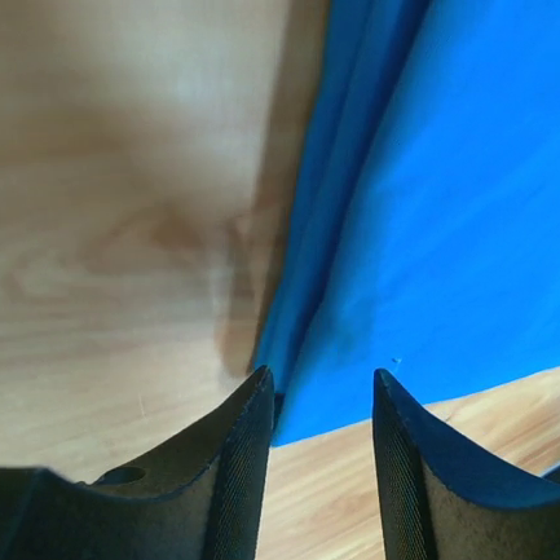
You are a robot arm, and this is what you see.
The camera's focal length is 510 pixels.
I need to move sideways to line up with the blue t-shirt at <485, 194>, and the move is 0.050 m to the right.
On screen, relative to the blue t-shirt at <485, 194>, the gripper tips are lower.
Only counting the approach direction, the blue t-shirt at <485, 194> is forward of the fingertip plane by 0.048 m.
